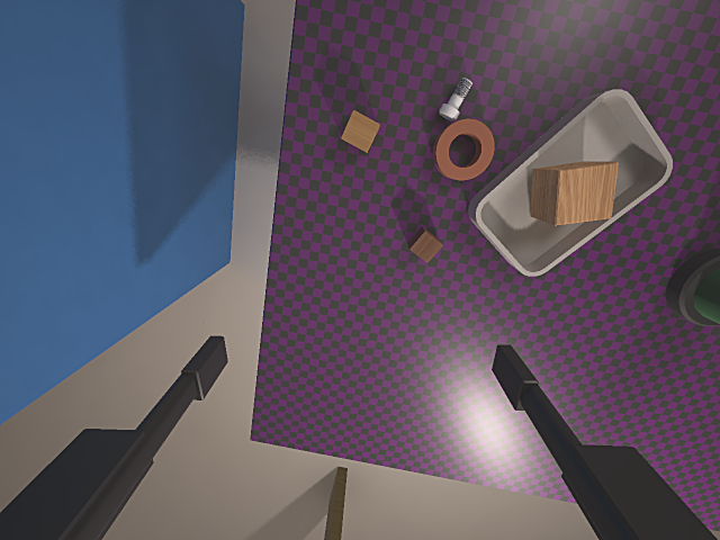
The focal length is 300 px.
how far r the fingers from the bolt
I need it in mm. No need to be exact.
~270 mm
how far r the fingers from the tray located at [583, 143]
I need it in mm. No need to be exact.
~331 mm
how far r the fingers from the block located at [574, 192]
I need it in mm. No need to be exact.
~267 mm
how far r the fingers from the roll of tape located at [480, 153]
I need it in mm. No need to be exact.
~259 mm
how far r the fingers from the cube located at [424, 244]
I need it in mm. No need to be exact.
~223 mm
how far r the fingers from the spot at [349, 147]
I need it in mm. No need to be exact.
~256 mm
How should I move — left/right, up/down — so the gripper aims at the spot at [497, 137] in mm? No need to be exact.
right by 137 mm; up by 89 mm
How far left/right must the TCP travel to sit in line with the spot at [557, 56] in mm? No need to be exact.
right by 181 mm
